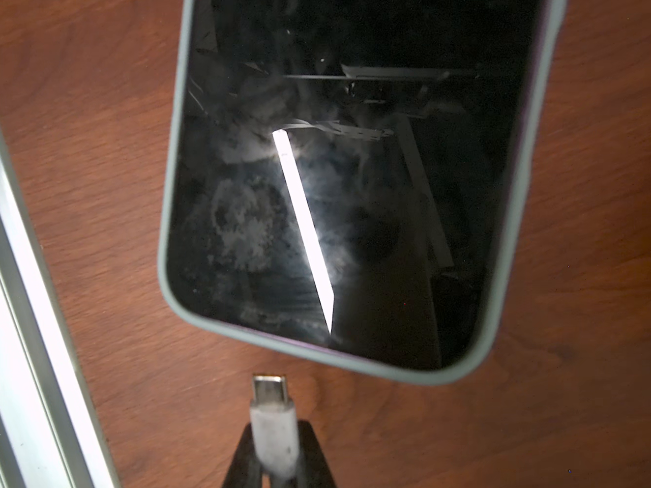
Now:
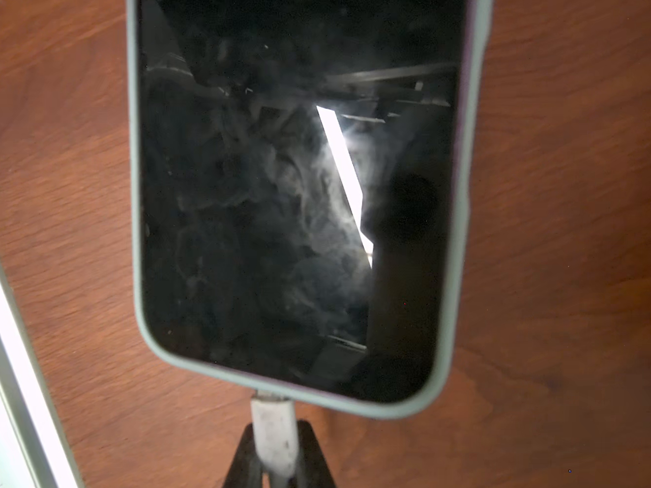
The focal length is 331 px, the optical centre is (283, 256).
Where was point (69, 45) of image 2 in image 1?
[110, 6]
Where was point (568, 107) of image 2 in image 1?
[587, 94]
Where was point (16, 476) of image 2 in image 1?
[38, 436]
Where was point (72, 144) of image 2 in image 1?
[109, 104]
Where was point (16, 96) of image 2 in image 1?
[54, 53]
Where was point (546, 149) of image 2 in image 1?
[566, 132]
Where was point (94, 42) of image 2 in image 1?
[136, 4]
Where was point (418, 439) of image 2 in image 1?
[438, 405]
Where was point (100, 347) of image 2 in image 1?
[130, 307]
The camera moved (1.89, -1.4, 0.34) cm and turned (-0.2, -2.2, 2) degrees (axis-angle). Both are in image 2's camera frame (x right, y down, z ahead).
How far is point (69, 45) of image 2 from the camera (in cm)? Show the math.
Match in image 1: (110, 6)
Lens distortion: small, but non-square pixels can throw off triangulation
Estimated depth ≈ 13.9 cm
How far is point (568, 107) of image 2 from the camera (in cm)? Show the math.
Match in image 1: (587, 94)
Lens distortion: small, but non-square pixels can throw off triangulation
Estimated depth ≈ 13.1 cm
